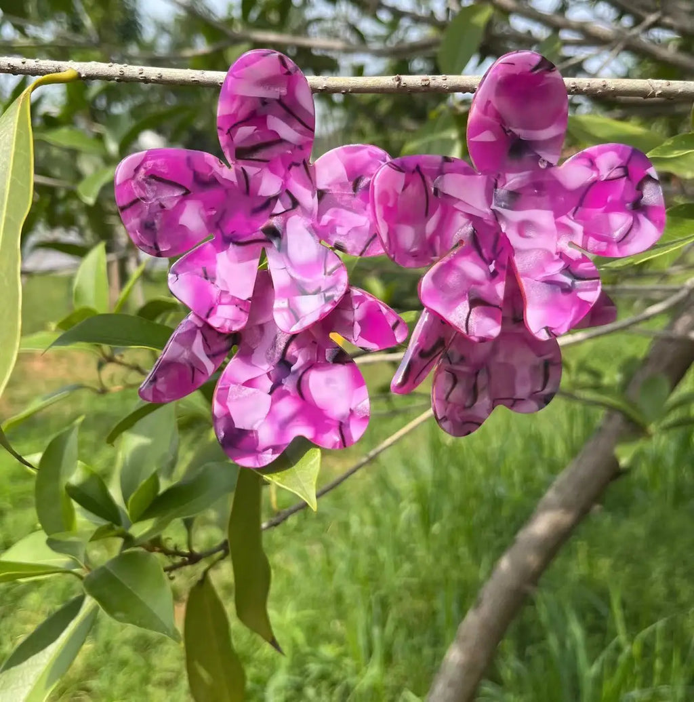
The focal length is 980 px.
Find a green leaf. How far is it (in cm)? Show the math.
Position in the image: (250, 557)
Opposite edges: (241, 468), (258, 634)
Size in the image = sqrt((258 - 241)**2 + (634 - 468)**2) = 167 px
Physical size ~ 4.1 cm
Distance from the camera = focal length * physical size / size in the image = 980 * 4.1 / 167 = 24.1 cm
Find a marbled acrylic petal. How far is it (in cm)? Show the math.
Position in the image: (285, 391)
Opposite edges: (217, 386), (367, 398)
Size in the image = sqrt((367 - 217)**2 + (398 - 386)**2) = 150 px
Physical size ~ 2.9 cm
Distance from the camera = focal length * physical size / size in the image = 980 * 2.9 / 150 = 18.9 cm
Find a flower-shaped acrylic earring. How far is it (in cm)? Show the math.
Position in the image: (512, 234)
Opposite edges: (444, 427), (562, 82)
Size in the image = sqrt((562 - 444)**2 + (427 - 82)**2) = 365 px
Physical size ~ 6.8 cm
Distance from the camera = focal length * physical size / size in the image = 980 * 6.8 / 365 = 18.3 cm
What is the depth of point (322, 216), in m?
0.189
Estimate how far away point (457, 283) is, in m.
0.181
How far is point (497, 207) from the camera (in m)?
0.184
